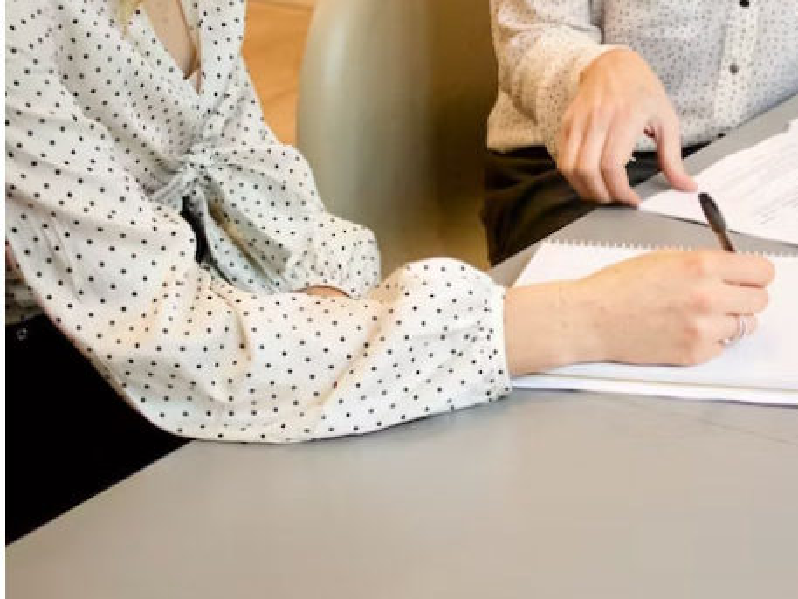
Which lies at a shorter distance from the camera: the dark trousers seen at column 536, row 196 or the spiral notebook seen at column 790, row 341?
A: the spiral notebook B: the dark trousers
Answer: A
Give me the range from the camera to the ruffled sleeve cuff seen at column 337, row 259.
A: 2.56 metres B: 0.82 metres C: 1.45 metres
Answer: C
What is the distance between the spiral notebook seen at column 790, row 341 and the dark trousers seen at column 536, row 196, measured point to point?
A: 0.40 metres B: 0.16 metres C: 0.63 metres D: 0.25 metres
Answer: A
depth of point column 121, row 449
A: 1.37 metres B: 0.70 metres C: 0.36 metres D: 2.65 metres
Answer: A
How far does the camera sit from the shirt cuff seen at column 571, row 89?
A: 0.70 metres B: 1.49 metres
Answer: B
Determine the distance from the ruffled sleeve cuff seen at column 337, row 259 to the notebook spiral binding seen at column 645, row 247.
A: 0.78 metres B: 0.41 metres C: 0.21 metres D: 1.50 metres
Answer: C
